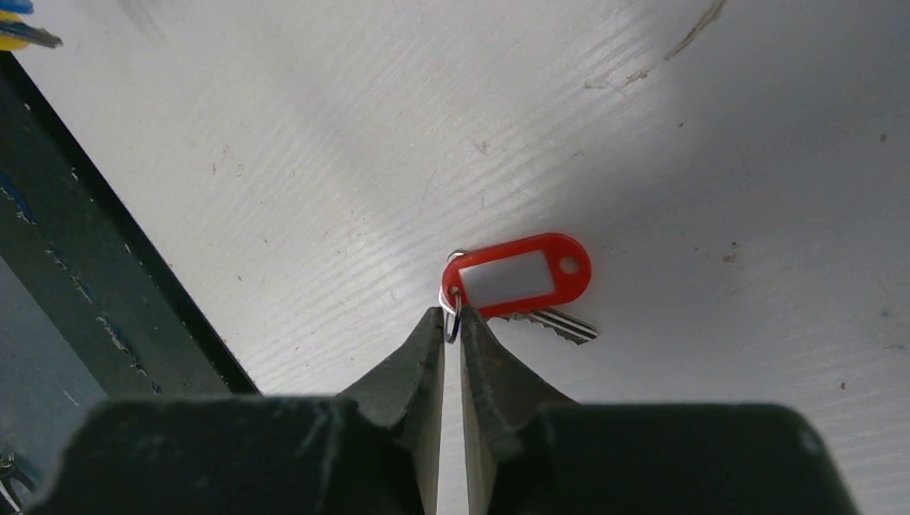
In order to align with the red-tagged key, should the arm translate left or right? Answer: Right
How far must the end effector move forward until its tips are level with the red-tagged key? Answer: ~0.8 centimetres
